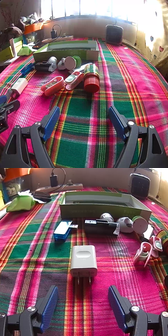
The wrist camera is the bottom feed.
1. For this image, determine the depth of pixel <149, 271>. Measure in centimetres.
14.2 cm.
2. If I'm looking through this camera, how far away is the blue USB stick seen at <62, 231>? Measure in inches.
7.3 in.
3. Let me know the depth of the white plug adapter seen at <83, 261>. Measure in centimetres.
12.9 cm.
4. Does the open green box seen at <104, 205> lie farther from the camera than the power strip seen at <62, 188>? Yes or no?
No.
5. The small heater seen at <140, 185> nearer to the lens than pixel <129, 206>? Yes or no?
No.
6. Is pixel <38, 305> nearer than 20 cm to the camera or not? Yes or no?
Yes.
